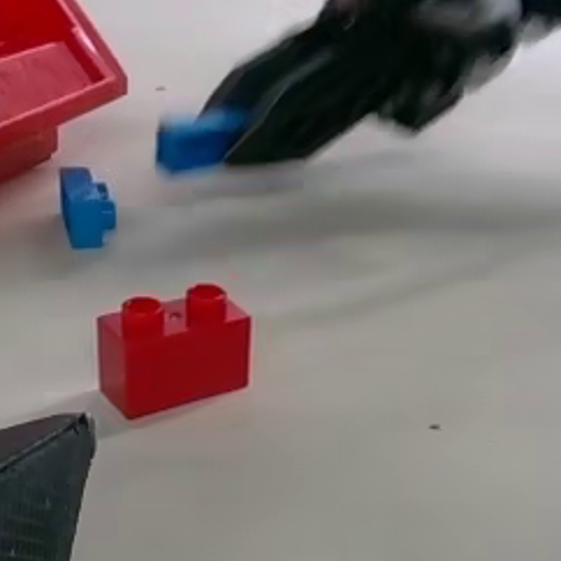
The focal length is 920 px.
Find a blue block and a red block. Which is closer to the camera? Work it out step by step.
Blue block: at (91, 216), depth ≈ 28.3 cm
Red block: at (168, 355), depth ≈ 20.7 cm
Compare the depths: 20.7 < 28.3
Closer to the camera: red block
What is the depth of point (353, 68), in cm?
30.7
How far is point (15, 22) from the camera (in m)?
0.344
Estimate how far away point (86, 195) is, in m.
0.282
